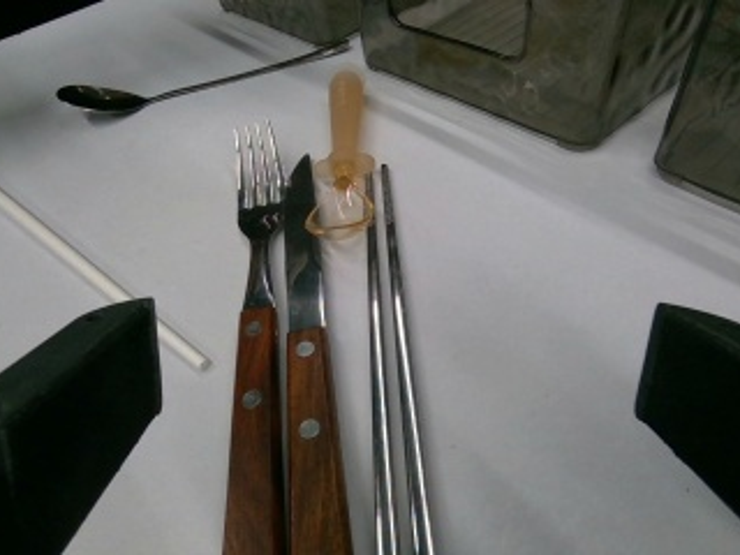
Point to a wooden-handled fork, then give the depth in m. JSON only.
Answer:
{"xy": [255, 278], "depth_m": 0.186}

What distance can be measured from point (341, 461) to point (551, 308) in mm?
83

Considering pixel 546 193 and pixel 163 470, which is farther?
pixel 546 193

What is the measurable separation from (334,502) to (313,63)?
0.266m

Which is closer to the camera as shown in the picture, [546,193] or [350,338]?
[350,338]

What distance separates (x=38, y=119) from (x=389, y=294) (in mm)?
293

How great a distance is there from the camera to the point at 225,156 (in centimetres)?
25.7

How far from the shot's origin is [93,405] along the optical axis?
0.220 feet

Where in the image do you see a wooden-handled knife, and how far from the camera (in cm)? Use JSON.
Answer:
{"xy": [306, 304], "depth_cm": 17.3}

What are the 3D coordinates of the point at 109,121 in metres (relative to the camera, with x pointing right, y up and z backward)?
(-0.163, 0.097, -0.305)

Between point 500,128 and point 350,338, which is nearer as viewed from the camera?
point 350,338

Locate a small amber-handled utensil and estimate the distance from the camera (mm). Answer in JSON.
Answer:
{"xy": [350, 121], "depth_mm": 237}

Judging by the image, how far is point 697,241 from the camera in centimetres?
17.4

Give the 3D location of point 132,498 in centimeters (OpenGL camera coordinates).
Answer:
(-6.9, -6.5, -14.3)

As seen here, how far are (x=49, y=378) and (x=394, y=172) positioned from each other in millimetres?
181

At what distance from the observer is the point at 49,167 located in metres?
0.278

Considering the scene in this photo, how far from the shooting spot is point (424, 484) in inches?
5.26

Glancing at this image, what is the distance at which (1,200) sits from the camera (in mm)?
262

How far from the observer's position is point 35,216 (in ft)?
0.816

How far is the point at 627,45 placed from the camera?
0.617ft
